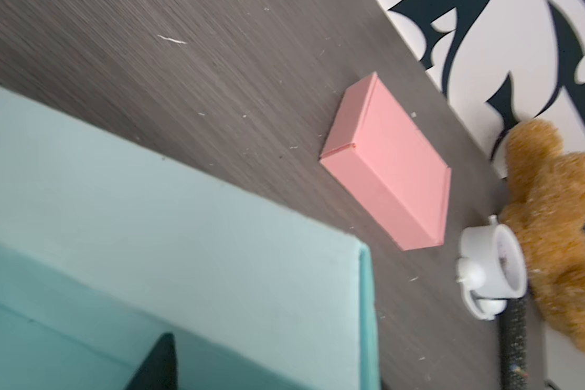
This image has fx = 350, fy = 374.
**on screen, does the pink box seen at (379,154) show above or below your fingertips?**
above

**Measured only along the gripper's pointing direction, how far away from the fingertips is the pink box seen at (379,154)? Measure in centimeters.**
23.0 centimeters

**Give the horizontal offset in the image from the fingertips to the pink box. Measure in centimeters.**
10.8 centimeters right

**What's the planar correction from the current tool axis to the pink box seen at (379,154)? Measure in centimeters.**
10.8 centimeters right and 6.4 centimeters down

